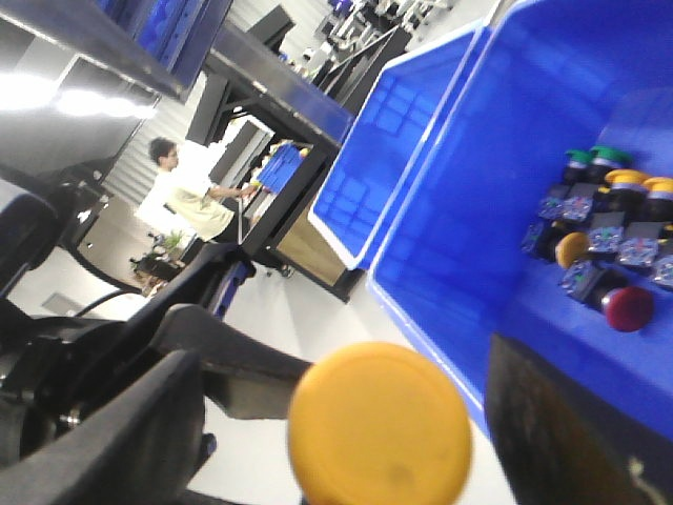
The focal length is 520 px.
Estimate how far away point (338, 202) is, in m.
1.004
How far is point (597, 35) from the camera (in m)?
0.474
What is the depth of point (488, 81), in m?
0.530
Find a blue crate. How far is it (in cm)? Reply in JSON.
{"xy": [389, 142], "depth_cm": 99.7}
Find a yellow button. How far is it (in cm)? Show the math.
Position in the image: (380, 423)
Edge pixels: (288, 423), (468, 423)
Size in pixels = 468 - 288 = 180 px
True size ≈ 3.7 cm
Distance from the camera = focal length * true size / size in pixels = 520 * 3.7 / 180 = 10.7 cm
